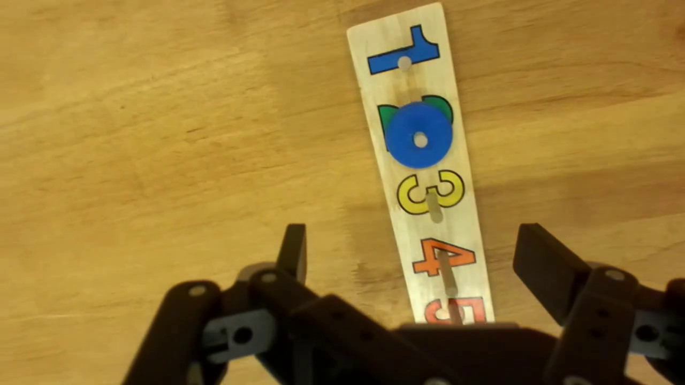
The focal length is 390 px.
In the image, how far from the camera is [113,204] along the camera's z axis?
0.274 metres

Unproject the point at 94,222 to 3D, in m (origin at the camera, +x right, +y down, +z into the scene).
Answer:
(-0.178, 0.020, 0.281)

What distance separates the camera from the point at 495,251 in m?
0.261

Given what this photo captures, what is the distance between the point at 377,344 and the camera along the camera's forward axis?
0.264ft

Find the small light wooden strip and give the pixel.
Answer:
(409, 85)

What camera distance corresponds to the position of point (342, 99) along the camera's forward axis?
0.237 meters

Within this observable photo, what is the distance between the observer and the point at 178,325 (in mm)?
92

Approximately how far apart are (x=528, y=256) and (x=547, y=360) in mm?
74

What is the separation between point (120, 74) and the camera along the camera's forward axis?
24.3cm

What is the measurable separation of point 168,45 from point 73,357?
0.271 m

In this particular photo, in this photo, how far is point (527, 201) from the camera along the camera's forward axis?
247mm

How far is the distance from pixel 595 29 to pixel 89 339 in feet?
1.359

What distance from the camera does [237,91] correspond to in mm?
241

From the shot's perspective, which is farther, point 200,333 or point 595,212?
point 595,212

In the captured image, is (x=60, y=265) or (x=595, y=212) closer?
(x=595, y=212)

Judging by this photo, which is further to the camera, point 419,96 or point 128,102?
point 128,102

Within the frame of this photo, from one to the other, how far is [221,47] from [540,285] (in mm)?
208

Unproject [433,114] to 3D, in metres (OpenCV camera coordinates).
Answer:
(0.048, -0.043, 0.210)
